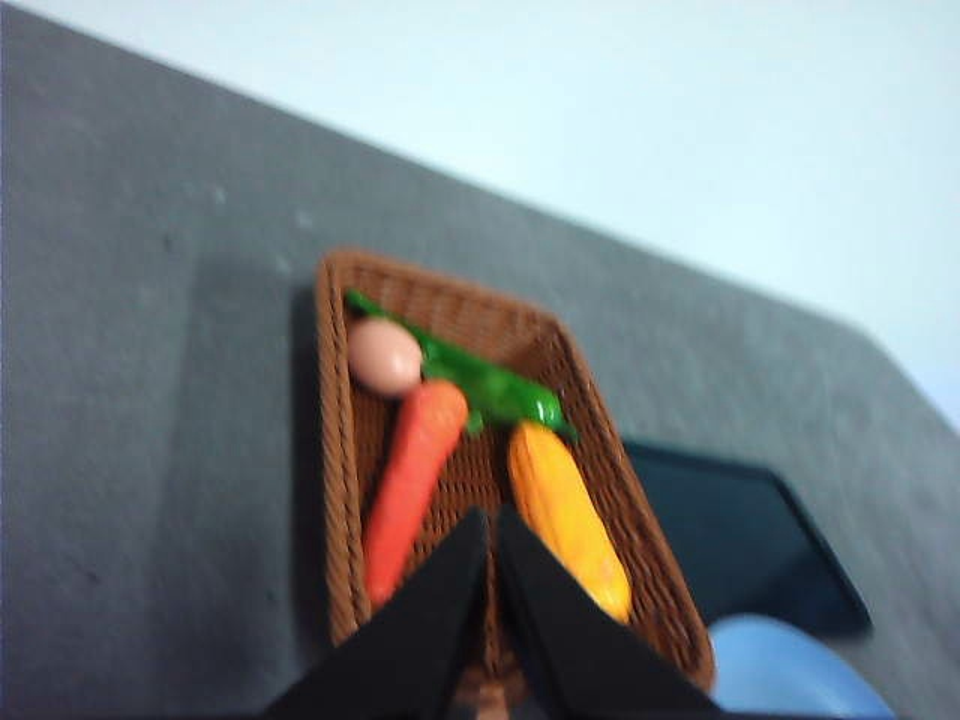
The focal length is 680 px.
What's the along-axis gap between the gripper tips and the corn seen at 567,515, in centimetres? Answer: approx. 21.4 centimetres
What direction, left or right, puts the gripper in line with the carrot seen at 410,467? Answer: left
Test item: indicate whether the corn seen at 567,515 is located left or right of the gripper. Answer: right
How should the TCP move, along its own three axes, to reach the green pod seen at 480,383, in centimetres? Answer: 0.8 centimetres left, 9.4 centimetres down, 29.7 centimetres forward
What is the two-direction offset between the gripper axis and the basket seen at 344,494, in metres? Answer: 0.066 metres left, 0.089 metres down
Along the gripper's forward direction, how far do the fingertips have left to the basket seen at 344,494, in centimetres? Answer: approx. 15.6 centimetres
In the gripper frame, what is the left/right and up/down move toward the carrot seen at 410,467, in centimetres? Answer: 4.4 centimetres left, 10.7 centimetres down
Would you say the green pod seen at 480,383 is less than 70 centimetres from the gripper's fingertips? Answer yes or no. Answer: yes
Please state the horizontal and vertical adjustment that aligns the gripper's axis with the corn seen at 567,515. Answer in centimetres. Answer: 4.1 centimetres right, 13.8 centimetres down
